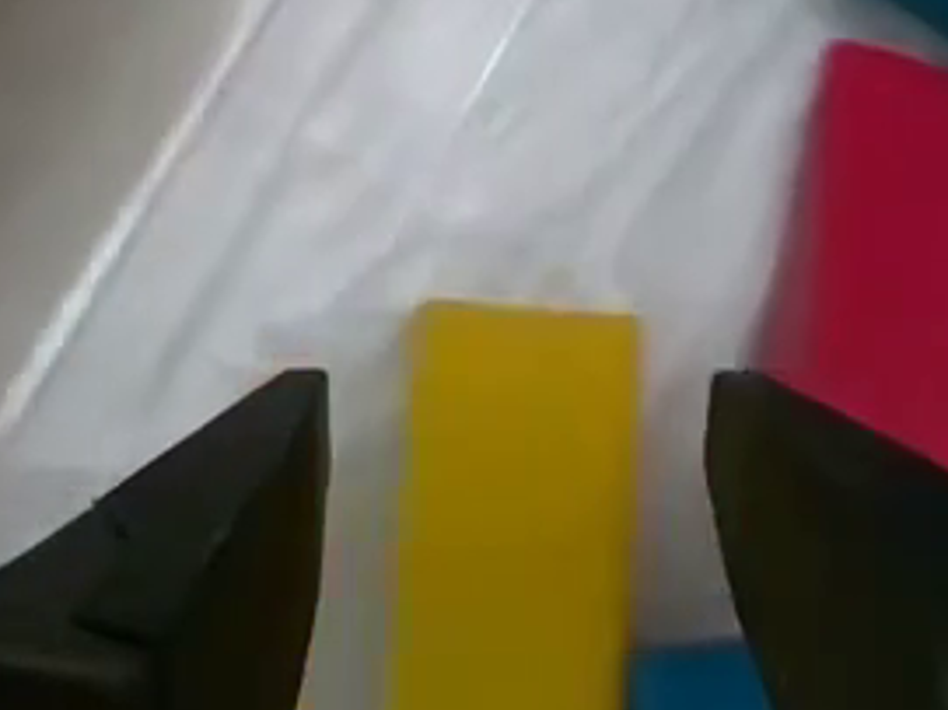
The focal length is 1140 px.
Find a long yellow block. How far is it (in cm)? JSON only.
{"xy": [501, 554], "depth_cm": 12.4}
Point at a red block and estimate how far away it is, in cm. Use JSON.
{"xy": [925, 292], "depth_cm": 13.0}
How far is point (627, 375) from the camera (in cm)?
12.7
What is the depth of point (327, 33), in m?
0.148
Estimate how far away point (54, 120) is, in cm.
14.5
